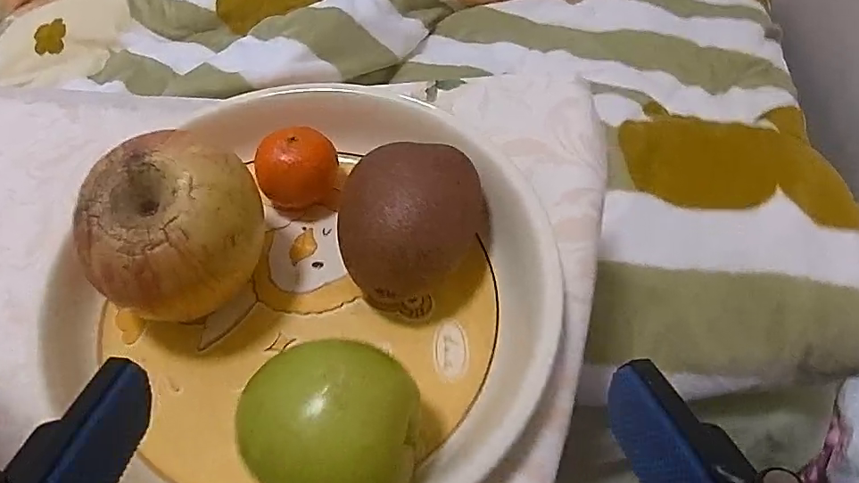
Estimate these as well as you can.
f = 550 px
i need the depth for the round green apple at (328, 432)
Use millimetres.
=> The round green apple at (328, 432) sits about 134 mm away.
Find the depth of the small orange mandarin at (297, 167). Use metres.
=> Estimated at 0.224 m.
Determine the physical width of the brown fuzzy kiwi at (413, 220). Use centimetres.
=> Just about 5.4 cm.
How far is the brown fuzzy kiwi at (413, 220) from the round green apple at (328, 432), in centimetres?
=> About 7.9 cm, straight-line.
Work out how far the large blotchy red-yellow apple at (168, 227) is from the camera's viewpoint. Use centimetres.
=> About 16.9 cm from the camera.
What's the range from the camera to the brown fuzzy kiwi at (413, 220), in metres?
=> Maybe 0.187 m.
